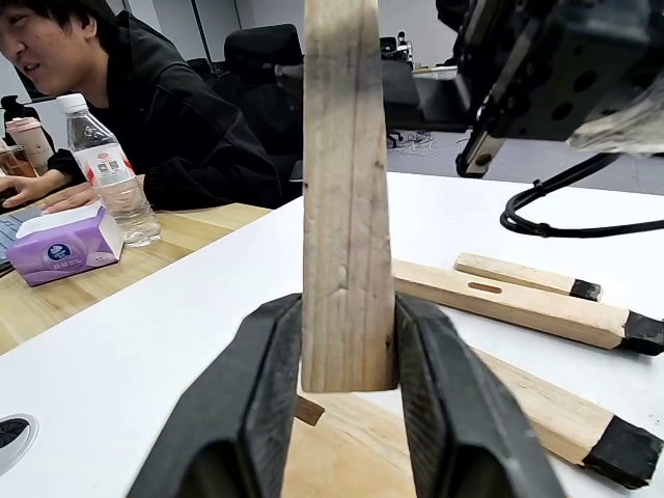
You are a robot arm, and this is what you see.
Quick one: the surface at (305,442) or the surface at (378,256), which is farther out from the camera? surface at (305,442)
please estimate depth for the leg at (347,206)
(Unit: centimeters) 10.0
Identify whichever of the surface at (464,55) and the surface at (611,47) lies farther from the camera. surface at (464,55)
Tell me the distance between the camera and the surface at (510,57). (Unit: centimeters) 10.7
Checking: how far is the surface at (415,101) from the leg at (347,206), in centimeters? 8.5
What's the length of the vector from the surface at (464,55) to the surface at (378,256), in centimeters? 10.5
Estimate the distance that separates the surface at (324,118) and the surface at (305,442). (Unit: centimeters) 17.3
